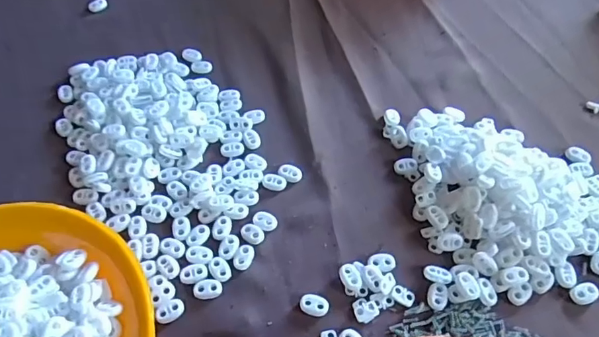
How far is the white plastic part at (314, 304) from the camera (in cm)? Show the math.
Endpoints: (299, 304), (329, 304)
Real size ≈ 2.4 cm
Size in the image = 329 − 299 = 30 px
Focal length ≈ 480 px
Depth = focal length × real size / size in the image = 480 × 2.4 / 30 = 38.4 cm
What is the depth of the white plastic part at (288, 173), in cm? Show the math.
Endpoints: (280, 165), (300, 180)
Real size ≈ 2.3 cm
Size in the image = √((300 − 280)² + (180 − 165)²) = 25 px
Depth = focal length × real size / size in the image = 480 × 2.3 / 25 = 44.2 cm
